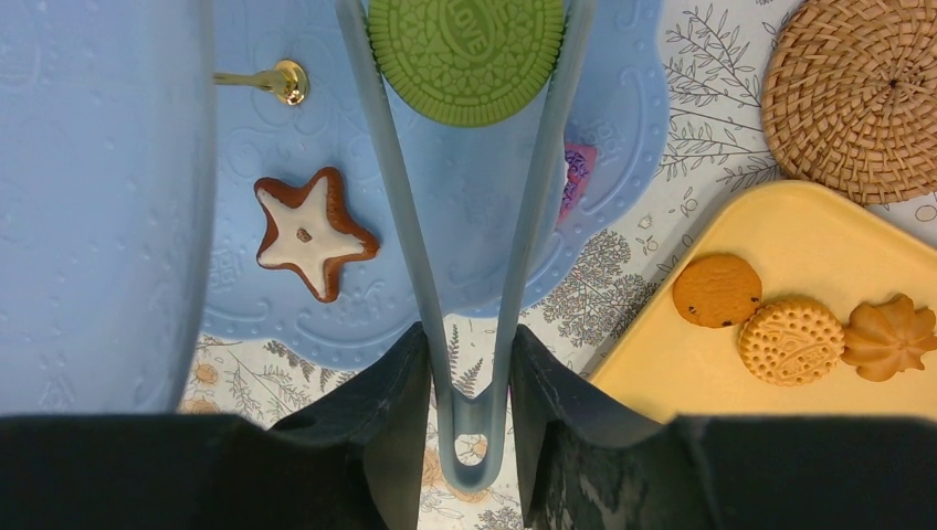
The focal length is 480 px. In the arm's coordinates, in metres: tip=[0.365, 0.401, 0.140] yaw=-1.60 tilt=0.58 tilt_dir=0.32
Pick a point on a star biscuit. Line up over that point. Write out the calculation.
Star biscuit: pixel (306, 232)
Spot straight below the gripper: (479, 312)
Offset right in the picture ≈ -0.064 m
Offset up in the picture ≈ 0.024 m
Picture right, in the arm's axes = (cos(yaw), sin(yaw)) = (cos(-1.60), sin(-1.60)) = (-0.029, -1.000)
Picture up, in the arm's axes = (-sin(yaw), cos(yaw)) = (1.000, -0.029)
Move = offset right × picture right + offset up × picture up = -0.064 × (-0.029, -1.000) + 0.024 × (1.000, -0.029) = (0.026, 0.063) m
Target = tip + move = (0.365, 0.401) + (0.026, 0.063) = (0.391, 0.464) m
Length of the move = √(0.026² + 0.063²) = 0.068 m
Lined up to begin with (within 0.02 m)? 0.068 ≥ 0.02, so no
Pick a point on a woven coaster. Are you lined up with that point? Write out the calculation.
Woven coaster: pixel (856, 99)
Spot straight below the gripper: (479, 312)
Offset right in the picture ≈ 0.148 m
Offset up in the picture ≈ 0.068 m
Picture right, in the arm's axes = (cos(yaw), sin(yaw)) = (cos(-1.60), sin(-1.60)) = (-0.029, -1.000)
Picture up, in the arm's axes = (-sin(yaw), cos(yaw)) = (1.000, -0.029)
Move = offset right × picture right + offset up × picture up = 0.148 × (-0.029, -1.000) + 0.068 × (1.000, -0.029) = (0.064, -0.150) m
Target = tip + move = (0.365, 0.401) + (0.064, -0.150) = (0.429, 0.251) m
Length of the move = √(0.064² + (-0.150)²) = 0.163 m
Lined up (within 0.02 m)? 0.163 ≥ 0.02, so no
